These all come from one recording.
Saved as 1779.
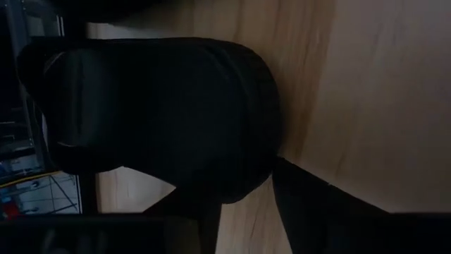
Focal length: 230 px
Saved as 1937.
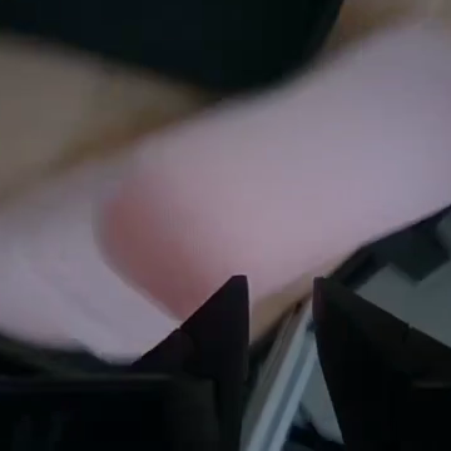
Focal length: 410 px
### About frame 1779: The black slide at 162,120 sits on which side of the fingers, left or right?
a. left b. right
a

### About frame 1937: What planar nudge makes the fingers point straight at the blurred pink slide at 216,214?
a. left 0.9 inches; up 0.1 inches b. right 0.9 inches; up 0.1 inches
a

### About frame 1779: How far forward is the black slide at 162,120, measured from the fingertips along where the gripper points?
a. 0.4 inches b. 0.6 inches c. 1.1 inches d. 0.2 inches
c

